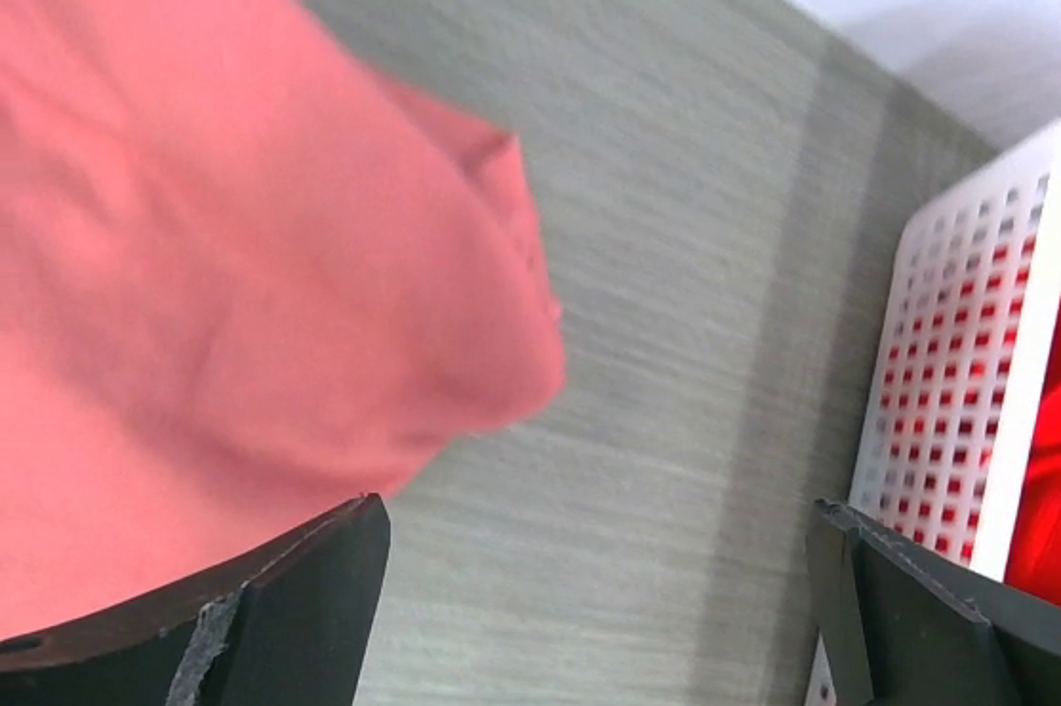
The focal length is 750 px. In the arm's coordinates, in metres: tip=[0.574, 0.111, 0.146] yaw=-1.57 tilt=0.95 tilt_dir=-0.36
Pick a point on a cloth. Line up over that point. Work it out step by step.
Cloth: pixel (273, 265)
Spot straight below the gripper: (448, 482)
Offset right in the image ~ -0.057 m
Offset up in the image ~ 0.068 m
Image right, in the arm's axes = (cos(yaw), sin(yaw)) = (cos(-1.57), sin(-1.57)) = (0.001, -1.000)
Image up, in the arm's axes = (-sin(yaw), cos(yaw)) = (1.000, 0.001)
Move = offset right * image right + offset up * image up = -0.057 * (0.001, -1.000) + 0.068 * (1.000, 0.001) = (0.068, 0.057) m
New position = tip + move = (0.574, 0.111) + (0.068, 0.057) = (0.642, 0.168) m
Length of the move = sqrt(0.068**2 + 0.057**2) = 0.089 m
Lined up before moving (within 0.02 m)? 0.089 >= 0.02, so no
